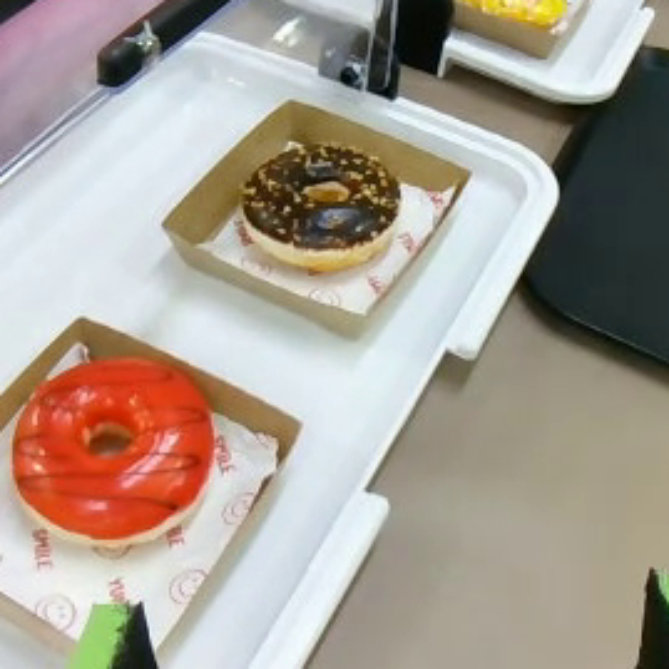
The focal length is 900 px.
Query: The red donut at (113,448): how wide in cm? Just the number.
Result: 9.2
Query: gripper aperture needed for the crumb-topped chocolate donut at (317,202) in cm? Just the number.
Result: 9.2
Query: What is the direct line distance between the white display tray at (63,244) and the red donut at (113,448) in cm? Just the number.
Result: 17.0
